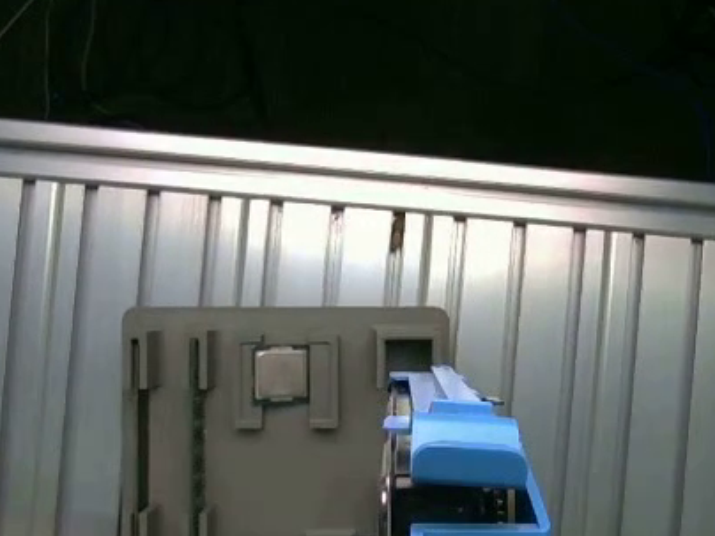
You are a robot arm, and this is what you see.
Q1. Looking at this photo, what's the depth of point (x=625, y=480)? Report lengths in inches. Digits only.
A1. 17.5

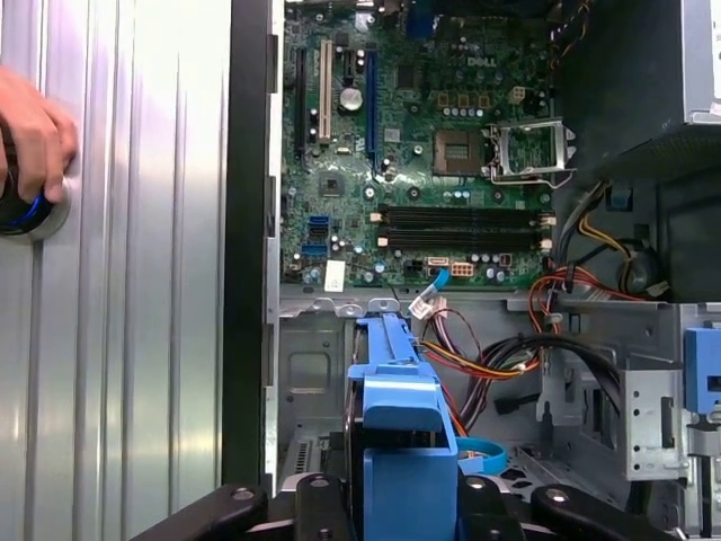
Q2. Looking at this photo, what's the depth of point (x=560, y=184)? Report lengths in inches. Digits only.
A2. 14.9

